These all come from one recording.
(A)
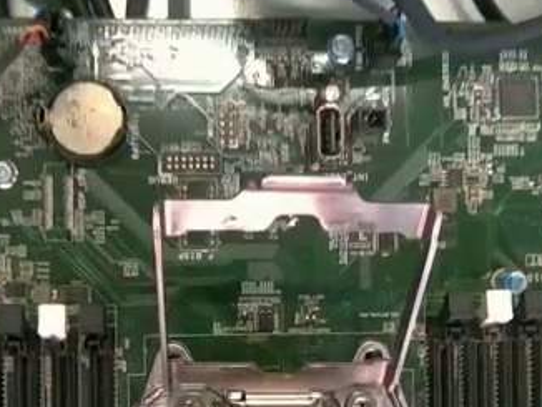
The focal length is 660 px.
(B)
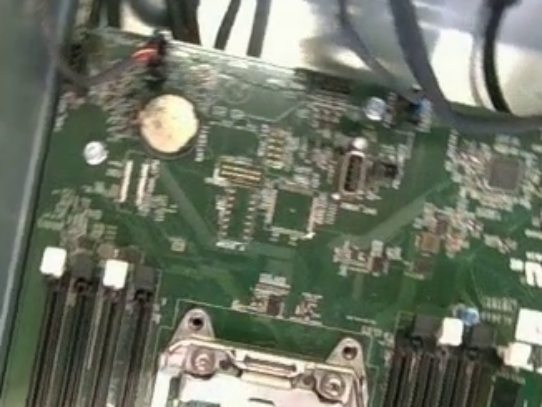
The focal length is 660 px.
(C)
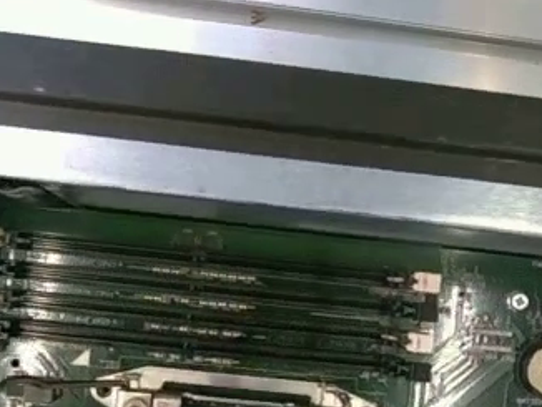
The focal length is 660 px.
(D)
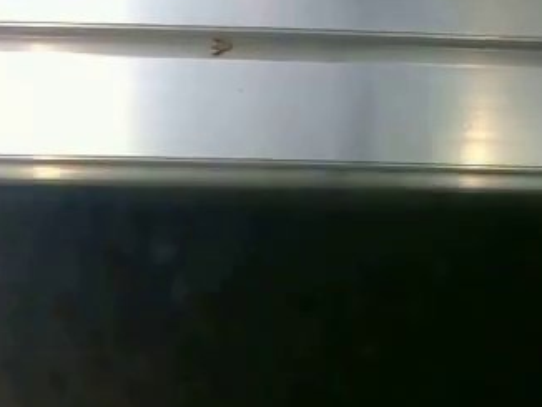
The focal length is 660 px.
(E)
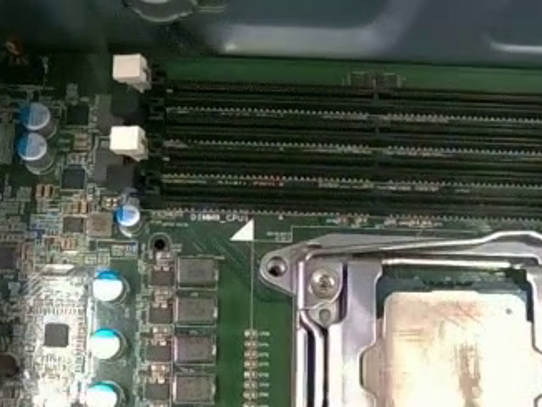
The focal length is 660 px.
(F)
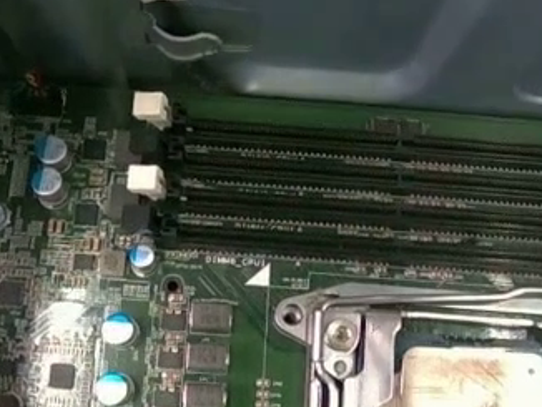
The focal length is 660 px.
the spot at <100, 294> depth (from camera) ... 17.2 centimeters.
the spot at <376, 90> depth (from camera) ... 19.4 centimeters.
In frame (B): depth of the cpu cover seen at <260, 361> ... 22.6 centimeters.
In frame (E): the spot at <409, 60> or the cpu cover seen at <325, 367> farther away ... The spot at <409, 60>.
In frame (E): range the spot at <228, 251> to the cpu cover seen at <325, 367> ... 4.1 centimeters.
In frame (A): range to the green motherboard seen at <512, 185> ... 19.4 centimeters.
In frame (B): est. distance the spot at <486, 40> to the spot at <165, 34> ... 12.0 centimeters.
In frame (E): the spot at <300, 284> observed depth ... 17.6 centimeters.
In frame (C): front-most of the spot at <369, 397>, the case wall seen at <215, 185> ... The case wall seen at <215, 185>.
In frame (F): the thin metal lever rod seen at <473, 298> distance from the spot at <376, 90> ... 6.5 centimeters.
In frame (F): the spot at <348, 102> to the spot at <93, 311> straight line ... 9.4 centimeters.
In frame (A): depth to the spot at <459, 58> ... 19.8 centimeters.
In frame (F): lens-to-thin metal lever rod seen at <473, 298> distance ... 17.7 centimeters.
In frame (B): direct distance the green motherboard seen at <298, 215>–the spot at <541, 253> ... 9.1 centimeters.
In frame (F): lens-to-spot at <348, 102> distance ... 19.7 centimeters.
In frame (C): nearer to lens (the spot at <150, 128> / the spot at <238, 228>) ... The spot at <150, 128>.
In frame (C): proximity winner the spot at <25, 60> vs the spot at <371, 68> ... The spot at <25, 60>.
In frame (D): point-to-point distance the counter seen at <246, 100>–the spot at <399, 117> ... 4.6 centimeters.
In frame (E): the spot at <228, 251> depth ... 18.2 centimeters.
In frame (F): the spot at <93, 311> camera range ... 17.1 centimeters.
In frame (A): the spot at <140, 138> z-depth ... 18.5 centimeters.
